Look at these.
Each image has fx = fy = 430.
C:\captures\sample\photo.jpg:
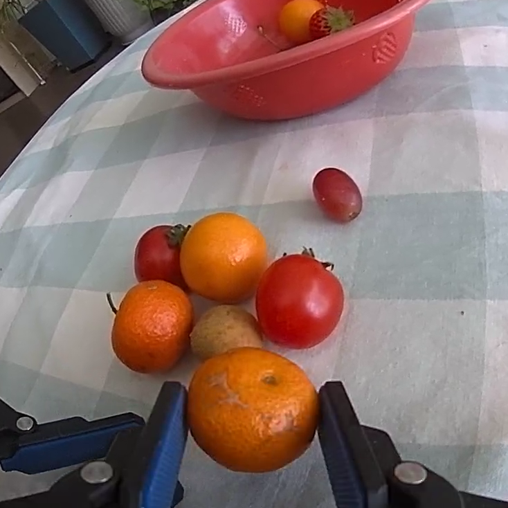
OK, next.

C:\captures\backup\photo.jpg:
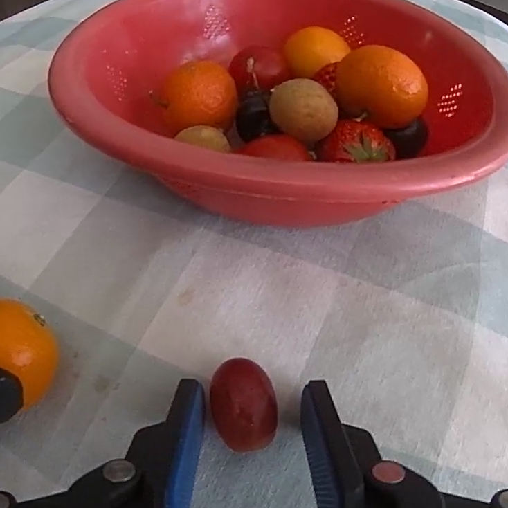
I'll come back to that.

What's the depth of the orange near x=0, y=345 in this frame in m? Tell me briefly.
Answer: Looks like 0.102 meters.
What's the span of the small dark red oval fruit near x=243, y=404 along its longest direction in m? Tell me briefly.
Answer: 0.028 meters end to end.
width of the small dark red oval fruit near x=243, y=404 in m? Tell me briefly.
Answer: About 0.020 meters.
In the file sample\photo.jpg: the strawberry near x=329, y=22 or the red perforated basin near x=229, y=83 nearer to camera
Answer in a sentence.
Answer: The red perforated basin is closer to the camera.
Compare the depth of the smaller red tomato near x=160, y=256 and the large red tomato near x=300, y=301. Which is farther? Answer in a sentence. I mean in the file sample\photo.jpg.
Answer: The smaller red tomato is the more distant one.
